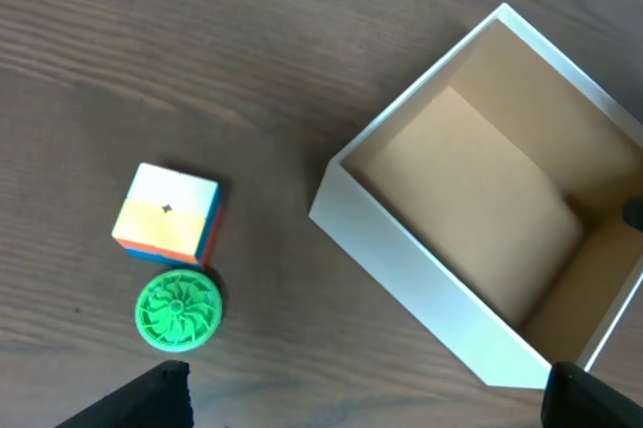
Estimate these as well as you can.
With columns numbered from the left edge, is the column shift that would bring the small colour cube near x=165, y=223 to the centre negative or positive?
positive
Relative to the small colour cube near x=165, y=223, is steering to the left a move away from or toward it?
toward
